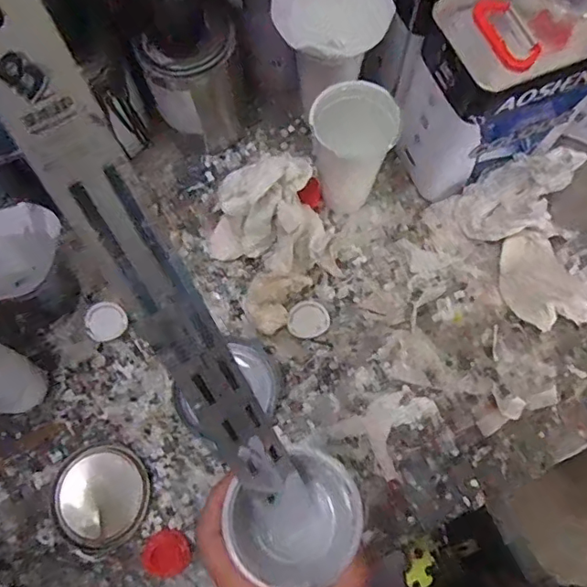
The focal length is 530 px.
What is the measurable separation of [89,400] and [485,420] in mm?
420

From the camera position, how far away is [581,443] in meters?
0.543

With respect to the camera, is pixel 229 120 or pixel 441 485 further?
pixel 229 120

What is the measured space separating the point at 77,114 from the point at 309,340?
1.327ft

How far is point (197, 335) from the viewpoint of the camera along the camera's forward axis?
0.250m

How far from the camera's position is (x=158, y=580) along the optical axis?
51.3cm

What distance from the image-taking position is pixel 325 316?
0.570 meters

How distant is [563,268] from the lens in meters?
0.594

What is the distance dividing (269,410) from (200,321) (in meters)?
0.298

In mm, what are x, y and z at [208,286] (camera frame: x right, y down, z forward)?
(-96, -8, 598)

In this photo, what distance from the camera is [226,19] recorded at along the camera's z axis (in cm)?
54.5

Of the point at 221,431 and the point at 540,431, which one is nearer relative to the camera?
the point at 221,431

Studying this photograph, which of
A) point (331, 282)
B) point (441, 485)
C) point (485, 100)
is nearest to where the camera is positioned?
point (485, 100)

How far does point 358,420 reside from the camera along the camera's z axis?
54.6 cm

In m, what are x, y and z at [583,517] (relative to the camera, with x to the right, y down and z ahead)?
(0.736, 0.569, 1.327)

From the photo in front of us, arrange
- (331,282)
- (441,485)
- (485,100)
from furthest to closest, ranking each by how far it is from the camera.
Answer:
(331,282), (441,485), (485,100)

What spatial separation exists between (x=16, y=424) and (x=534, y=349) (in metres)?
0.563

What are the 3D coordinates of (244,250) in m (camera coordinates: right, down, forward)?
(-0.054, -0.048, 0.591)

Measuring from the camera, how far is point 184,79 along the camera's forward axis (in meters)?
0.555

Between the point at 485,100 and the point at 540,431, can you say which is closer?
the point at 485,100

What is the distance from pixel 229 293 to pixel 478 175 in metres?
0.315

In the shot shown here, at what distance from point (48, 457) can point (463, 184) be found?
0.544m

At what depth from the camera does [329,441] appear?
21.34 inches
